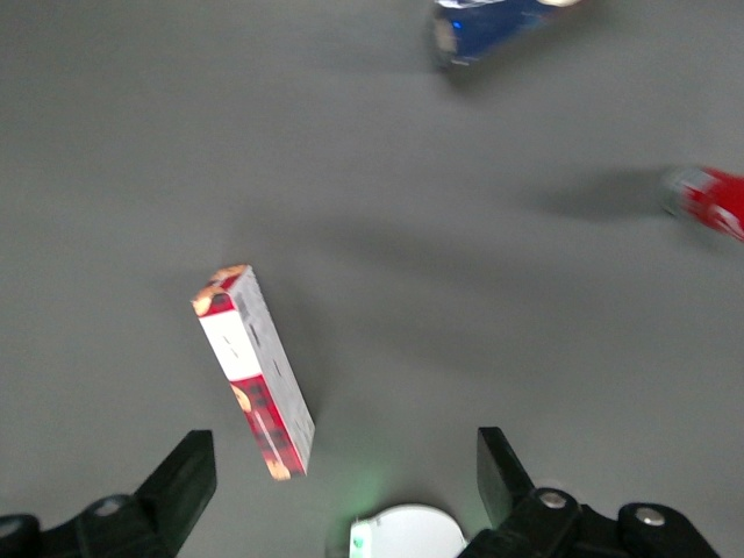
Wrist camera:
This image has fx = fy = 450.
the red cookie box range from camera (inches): 18.6
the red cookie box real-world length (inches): 10.0
